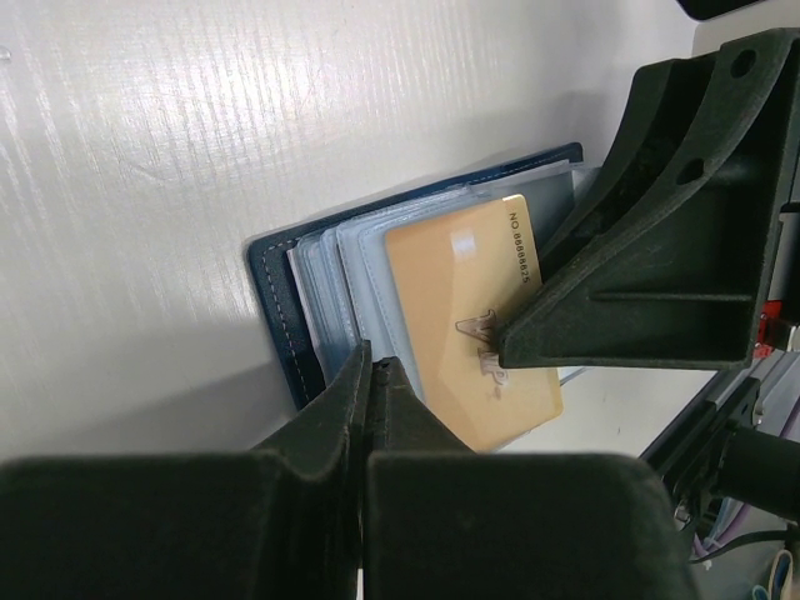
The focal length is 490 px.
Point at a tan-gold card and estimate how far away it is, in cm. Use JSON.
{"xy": [465, 265], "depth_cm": 16.2}
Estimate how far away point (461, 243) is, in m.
0.161
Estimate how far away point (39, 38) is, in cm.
10.0
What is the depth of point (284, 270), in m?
0.141
